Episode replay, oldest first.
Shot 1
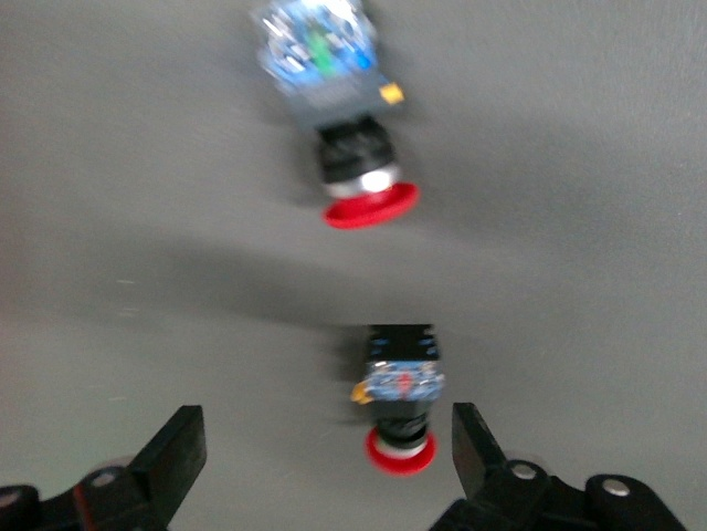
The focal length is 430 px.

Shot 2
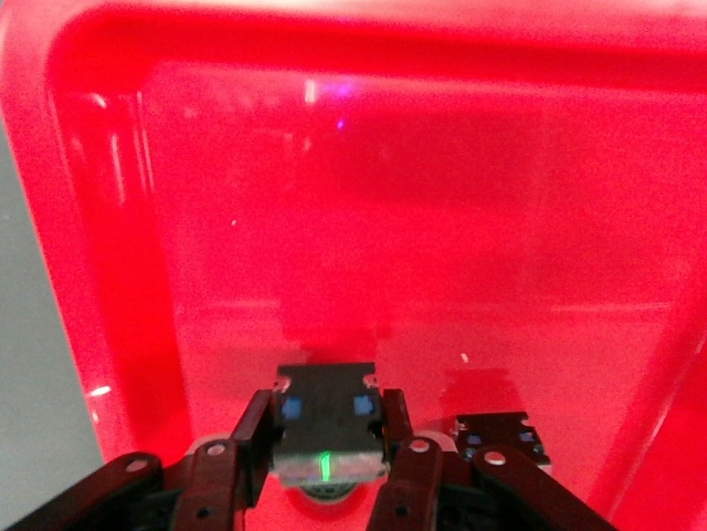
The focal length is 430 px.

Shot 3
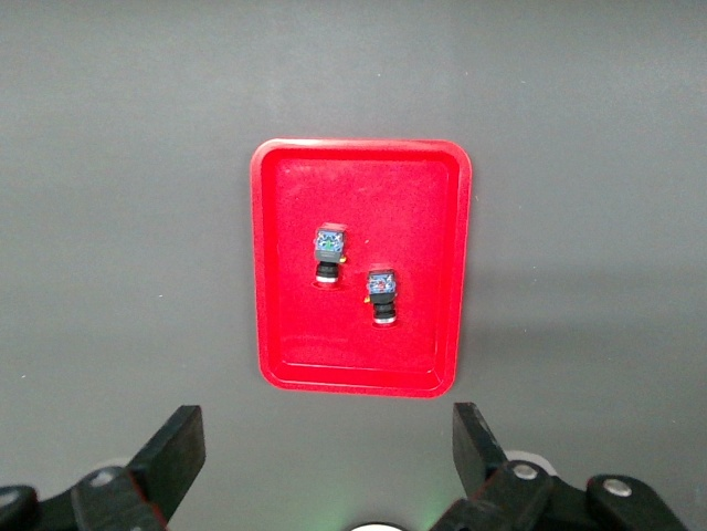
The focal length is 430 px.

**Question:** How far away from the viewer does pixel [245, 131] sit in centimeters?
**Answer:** 53.9 cm

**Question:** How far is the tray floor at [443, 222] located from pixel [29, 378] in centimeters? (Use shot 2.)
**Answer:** 18.9 cm

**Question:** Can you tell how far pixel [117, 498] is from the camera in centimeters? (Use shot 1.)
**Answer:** 9.7 cm

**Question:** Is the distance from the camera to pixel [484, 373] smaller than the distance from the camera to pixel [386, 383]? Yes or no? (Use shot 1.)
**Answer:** No

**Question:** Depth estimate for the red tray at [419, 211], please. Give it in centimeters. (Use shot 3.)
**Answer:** 54.3 cm

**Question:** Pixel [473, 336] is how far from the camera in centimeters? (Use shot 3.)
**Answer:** 57.8 cm

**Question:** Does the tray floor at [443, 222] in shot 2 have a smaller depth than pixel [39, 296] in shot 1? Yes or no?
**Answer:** Yes

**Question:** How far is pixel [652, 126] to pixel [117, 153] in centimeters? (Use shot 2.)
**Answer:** 17.4 cm

